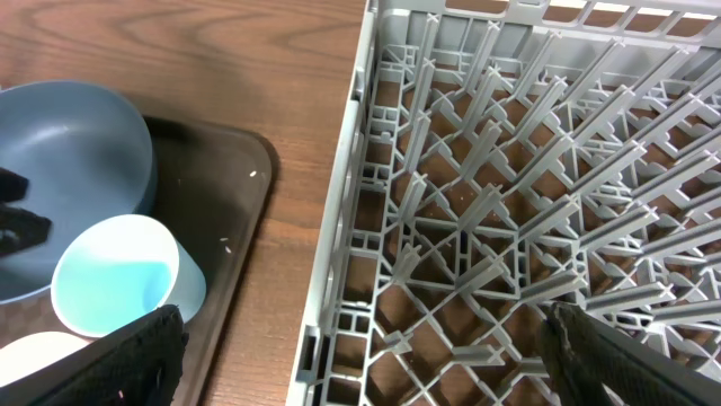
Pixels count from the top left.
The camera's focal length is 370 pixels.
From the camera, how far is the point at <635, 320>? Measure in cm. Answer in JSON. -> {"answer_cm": 29.1}
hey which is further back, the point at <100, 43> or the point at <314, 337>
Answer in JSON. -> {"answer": "point at <100, 43>"}
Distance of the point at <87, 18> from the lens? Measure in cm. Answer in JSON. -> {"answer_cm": 43.7}
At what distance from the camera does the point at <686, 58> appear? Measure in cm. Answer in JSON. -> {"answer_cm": 35.4}
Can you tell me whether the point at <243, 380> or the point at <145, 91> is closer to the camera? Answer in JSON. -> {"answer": "point at <243, 380>"}
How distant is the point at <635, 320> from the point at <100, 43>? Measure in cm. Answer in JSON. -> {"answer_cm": 60.7}
